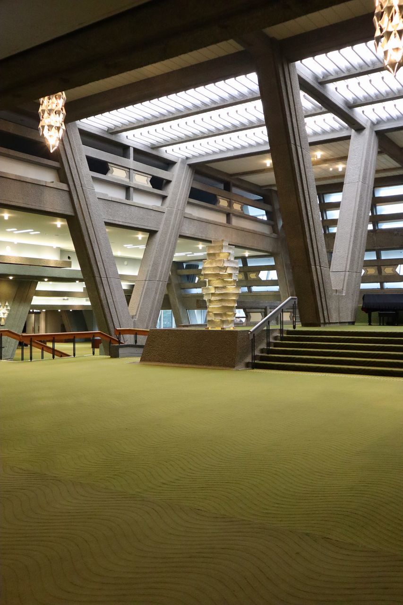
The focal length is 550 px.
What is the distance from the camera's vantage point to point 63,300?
28.4m

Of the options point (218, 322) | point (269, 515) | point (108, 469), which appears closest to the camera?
point (269, 515)

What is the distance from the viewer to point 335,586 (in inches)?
99.5

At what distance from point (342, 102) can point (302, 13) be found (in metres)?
13.1

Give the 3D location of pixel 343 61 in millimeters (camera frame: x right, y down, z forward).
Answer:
(3494, -5946, 13547)

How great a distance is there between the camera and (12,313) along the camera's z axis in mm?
22125

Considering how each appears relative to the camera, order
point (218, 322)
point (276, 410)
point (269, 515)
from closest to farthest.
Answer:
point (269, 515), point (276, 410), point (218, 322)

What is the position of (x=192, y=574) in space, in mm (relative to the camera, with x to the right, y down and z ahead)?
(-43, 1312, 2652)

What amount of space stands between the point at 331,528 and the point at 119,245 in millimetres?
23708

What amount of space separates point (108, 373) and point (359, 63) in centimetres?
961

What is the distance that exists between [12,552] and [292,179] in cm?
1251

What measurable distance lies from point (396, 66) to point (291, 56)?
6.55 metres

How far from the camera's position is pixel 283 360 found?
12.0m

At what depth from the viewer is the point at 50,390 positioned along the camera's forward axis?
29.3 feet

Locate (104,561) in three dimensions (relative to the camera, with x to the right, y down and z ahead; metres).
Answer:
(-0.49, 1.32, 2.79)

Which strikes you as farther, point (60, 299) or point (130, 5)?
point (60, 299)

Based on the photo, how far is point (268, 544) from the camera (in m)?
2.98

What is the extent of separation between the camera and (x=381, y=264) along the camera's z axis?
86.6ft

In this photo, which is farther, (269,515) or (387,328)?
(387,328)

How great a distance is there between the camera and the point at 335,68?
13977 mm

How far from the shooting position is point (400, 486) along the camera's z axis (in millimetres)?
3980

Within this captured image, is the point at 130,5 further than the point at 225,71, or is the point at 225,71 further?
the point at 225,71

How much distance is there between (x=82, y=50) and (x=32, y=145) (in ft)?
43.5
